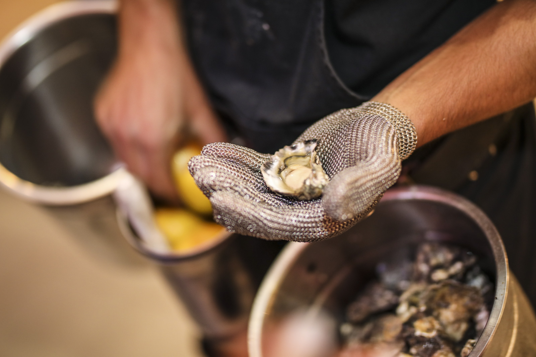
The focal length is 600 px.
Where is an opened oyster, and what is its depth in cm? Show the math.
Position in the image: (296, 171)
Edge pixels: (260, 167), (327, 175)
Span in pixels = √((327 - 260)² + (175 - 167)²) = 67 px
True span ≈ 5.8 cm
Distance from the camera = focal length × true span / span in pixels = 600 × 5.8 / 67 = 51.9 cm
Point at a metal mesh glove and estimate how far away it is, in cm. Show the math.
Position in the image: (342, 158)
Edge pixels: (213, 207), (416, 143)
Span in pixels = √((416 - 213)² + (207 - 143)²) = 213 px
True span ≈ 18.1 cm
Distance from the camera = focal length × true span / span in pixels = 600 × 18.1 / 213 = 51.0 cm
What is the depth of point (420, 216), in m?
0.66
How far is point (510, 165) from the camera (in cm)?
77.0
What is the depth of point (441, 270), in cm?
64.7
